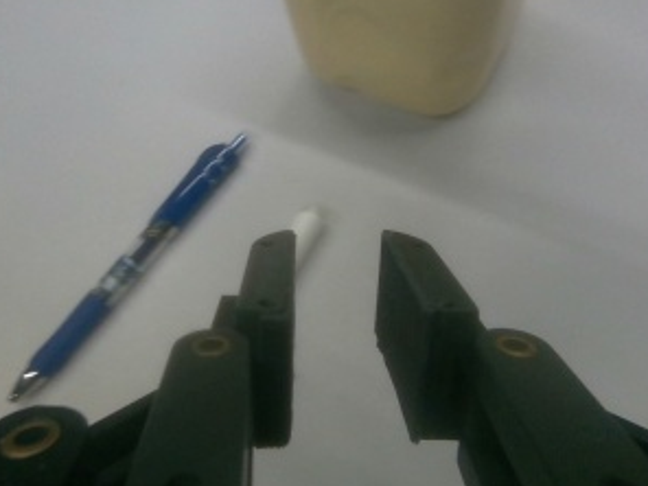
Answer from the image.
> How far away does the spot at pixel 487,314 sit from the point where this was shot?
18.2 cm.
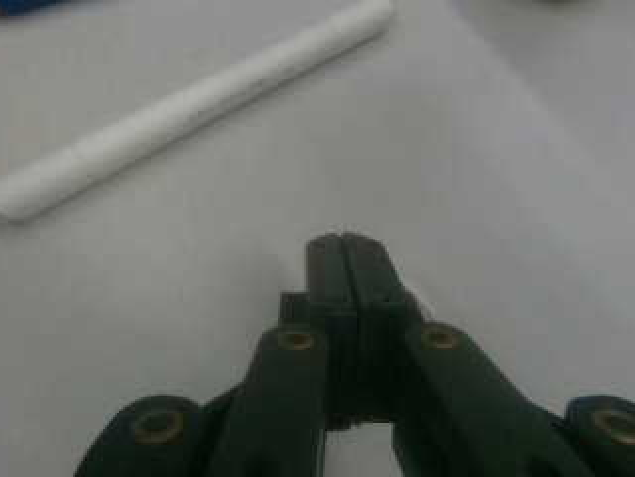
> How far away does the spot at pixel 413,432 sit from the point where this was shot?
6.7 cm.
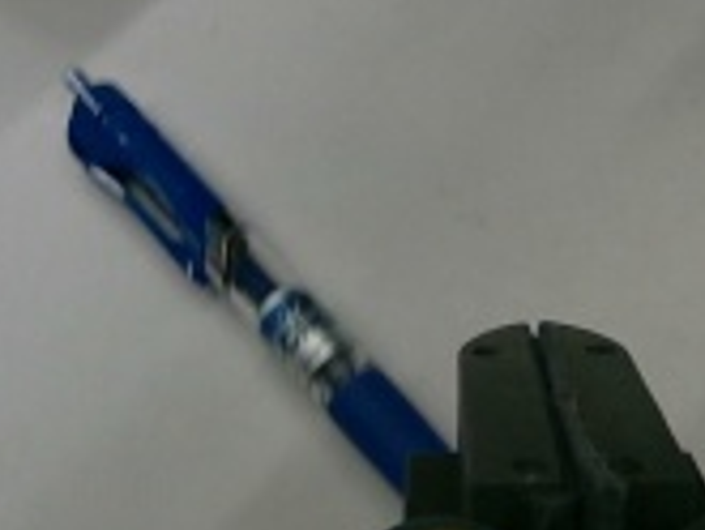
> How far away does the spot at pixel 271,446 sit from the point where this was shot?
15.7 cm.
